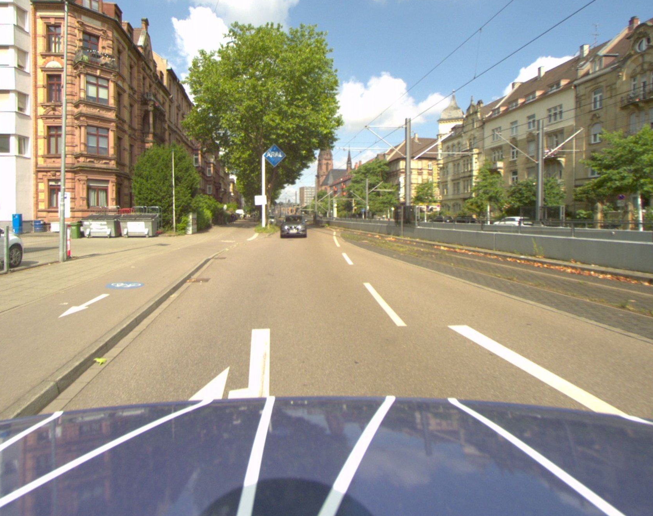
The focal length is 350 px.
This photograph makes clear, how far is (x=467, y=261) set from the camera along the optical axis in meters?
12.4

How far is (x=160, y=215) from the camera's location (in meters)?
21.7

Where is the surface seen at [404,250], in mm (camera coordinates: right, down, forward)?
(3018, -362, 15204)

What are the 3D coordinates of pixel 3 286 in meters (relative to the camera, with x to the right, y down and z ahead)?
(-6.70, 0.62, 6.45)

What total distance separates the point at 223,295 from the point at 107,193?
20811 mm

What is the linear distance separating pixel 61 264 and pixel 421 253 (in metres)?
12.1

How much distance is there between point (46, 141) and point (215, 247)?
15.5 metres

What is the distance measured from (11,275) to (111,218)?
1333 centimetres

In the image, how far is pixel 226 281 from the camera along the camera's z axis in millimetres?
9009

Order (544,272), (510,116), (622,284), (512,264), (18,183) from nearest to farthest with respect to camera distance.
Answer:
(622,284), (544,272), (512,264), (18,183), (510,116)

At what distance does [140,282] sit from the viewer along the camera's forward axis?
7.80m

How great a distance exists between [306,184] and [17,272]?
47401mm

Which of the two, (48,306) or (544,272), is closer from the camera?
(48,306)

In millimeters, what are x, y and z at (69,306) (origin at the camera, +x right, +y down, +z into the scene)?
(-4436, 849, 5585)

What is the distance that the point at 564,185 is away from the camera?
137ft

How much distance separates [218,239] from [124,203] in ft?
35.3

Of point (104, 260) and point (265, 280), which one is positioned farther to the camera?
point (104, 260)

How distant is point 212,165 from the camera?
6997 cm

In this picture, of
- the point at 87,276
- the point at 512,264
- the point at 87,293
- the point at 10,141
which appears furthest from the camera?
the point at 10,141

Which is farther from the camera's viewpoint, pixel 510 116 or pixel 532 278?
pixel 510 116

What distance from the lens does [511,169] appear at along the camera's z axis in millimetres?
53925

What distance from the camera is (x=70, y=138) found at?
20.9 meters

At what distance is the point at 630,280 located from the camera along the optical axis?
886cm
